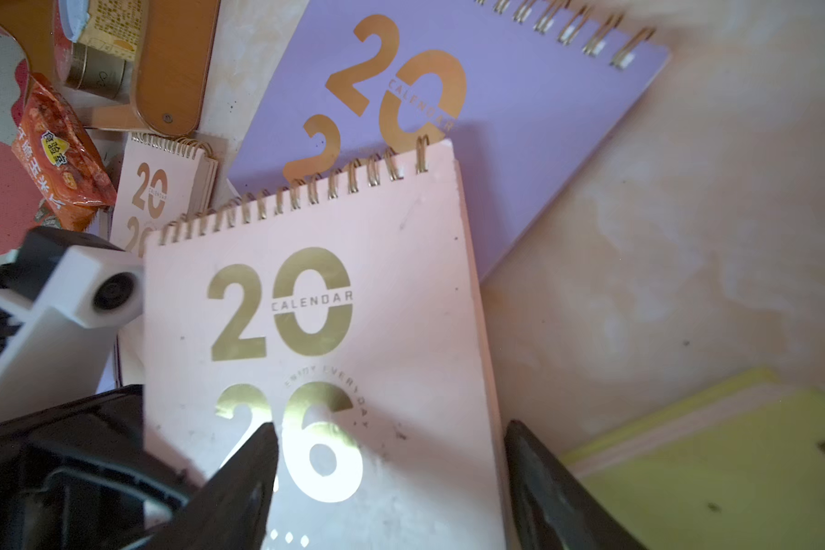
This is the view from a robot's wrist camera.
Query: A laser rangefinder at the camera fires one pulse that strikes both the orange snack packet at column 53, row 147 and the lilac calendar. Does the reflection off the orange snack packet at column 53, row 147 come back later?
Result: yes
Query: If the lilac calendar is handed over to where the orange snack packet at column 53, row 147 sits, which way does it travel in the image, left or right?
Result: left
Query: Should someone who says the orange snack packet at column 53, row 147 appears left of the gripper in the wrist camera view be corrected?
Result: no
